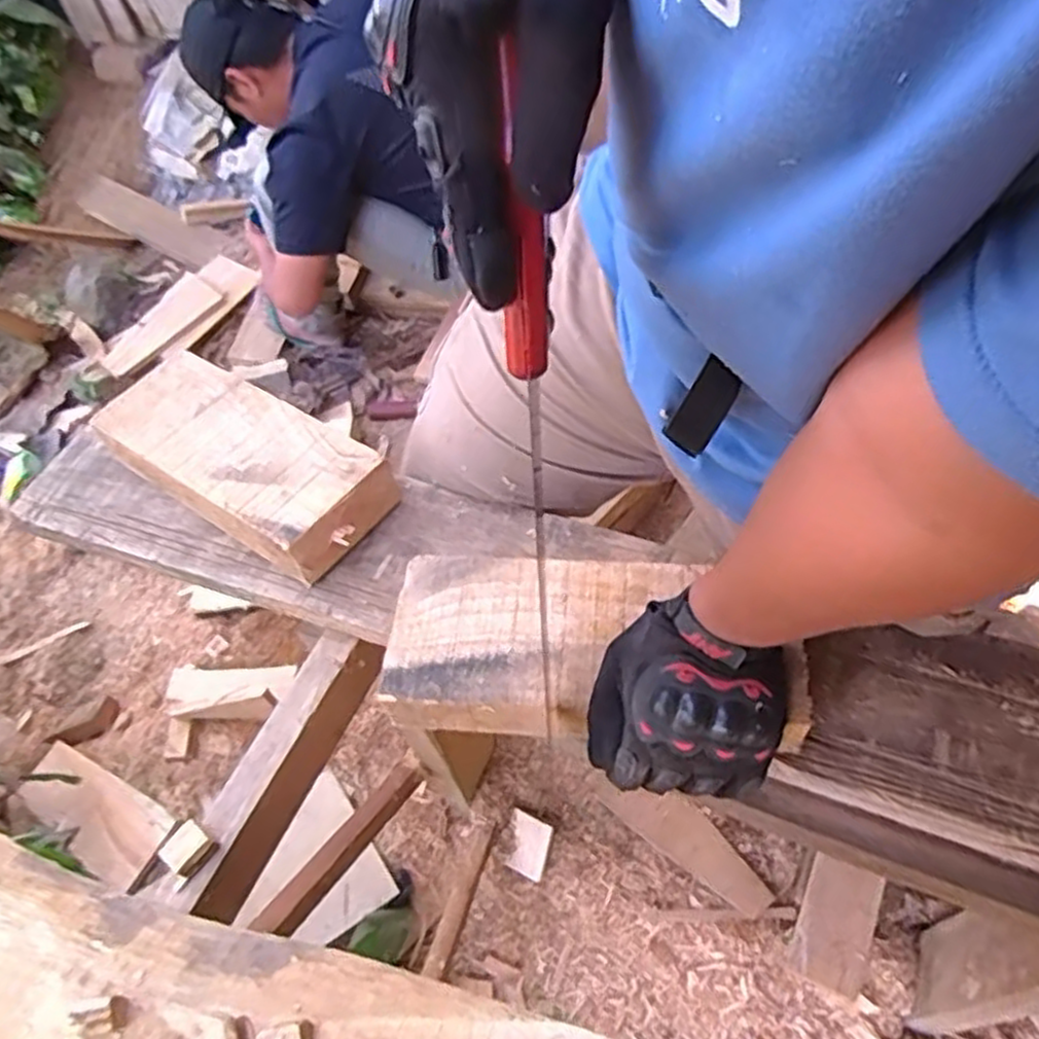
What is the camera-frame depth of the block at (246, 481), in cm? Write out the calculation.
Opposite edges: (132, 384), (364, 538)
Physical size parallel to the image plane ≈ 25.9 cm
Apparent size = sqrt((364 - 132)^2 + (538 - 384)^2) = 278 px
Focal length ≈ 770 px
Distance from the camera = focal length * physical size / apparent size = 770 * 25.9 / 278 = 71.7 cm
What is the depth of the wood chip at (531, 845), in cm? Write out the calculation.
Opposite edges: (533, 816), (519, 875)
Physical size parallel to the image plane ≈ 9.4 cm
Apparent size = sqrt((533 - 519)^2 + (875 - 816)^2) = 61 px
Distance from the camera = focal length * physical size / apparent size = 770 * 9.4 / 61 = 118.7 cm
